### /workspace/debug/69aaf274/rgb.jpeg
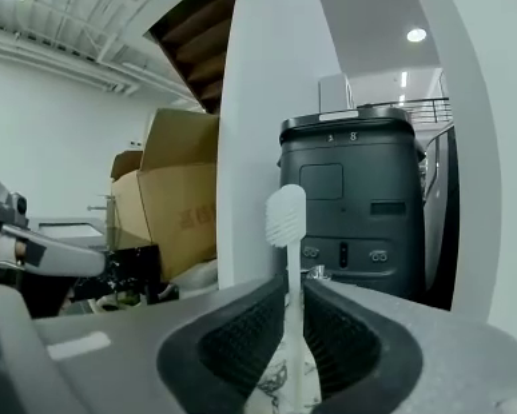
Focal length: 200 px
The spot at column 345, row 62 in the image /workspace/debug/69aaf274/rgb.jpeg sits 3.9 m from the camera.
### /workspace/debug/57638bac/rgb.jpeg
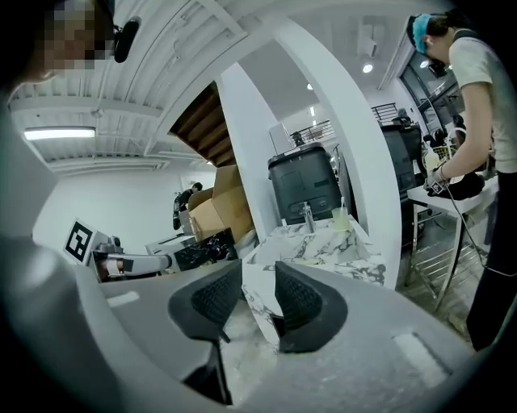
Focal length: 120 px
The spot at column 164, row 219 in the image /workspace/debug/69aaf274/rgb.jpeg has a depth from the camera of 0.8 m.
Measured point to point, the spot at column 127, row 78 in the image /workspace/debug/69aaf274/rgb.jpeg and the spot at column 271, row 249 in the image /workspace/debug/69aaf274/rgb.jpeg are 2.9 m apart.
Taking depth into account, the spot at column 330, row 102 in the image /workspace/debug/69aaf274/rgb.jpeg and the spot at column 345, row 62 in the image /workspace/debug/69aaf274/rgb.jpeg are 3.8 m apart.
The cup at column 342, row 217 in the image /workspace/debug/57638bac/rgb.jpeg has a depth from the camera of 0.5 m.
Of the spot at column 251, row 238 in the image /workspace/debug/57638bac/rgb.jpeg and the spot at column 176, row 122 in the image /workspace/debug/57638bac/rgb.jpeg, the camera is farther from the spot at column 176, row 122 in the image /workspace/debug/57638bac/rgb.jpeg.
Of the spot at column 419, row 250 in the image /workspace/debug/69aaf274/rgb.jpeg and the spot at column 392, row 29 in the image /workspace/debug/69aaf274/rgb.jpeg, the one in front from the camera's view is the spot at column 419, row 250 in the image /workspace/debug/69aaf274/rgb.jpeg.
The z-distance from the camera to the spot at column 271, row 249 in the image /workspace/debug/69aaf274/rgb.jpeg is 1.0 m.
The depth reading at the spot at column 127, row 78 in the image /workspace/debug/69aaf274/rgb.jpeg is 2.2 m.
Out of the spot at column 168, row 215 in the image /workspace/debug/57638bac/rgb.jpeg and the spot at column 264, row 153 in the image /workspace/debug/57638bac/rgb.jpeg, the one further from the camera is the spot at column 168, row 215 in the image /workspace/debug/57638bac/rgb.jpeg.
